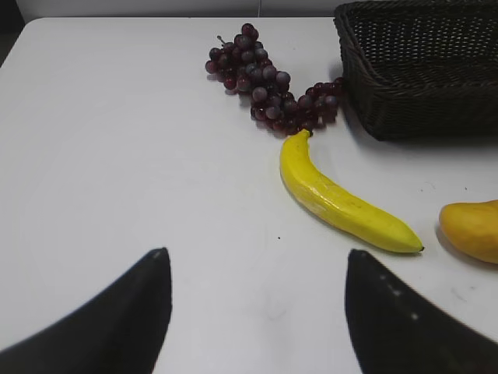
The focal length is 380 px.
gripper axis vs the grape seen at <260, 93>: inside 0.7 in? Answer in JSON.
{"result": true}
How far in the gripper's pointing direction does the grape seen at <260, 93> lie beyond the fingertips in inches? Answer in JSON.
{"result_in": 14.6}
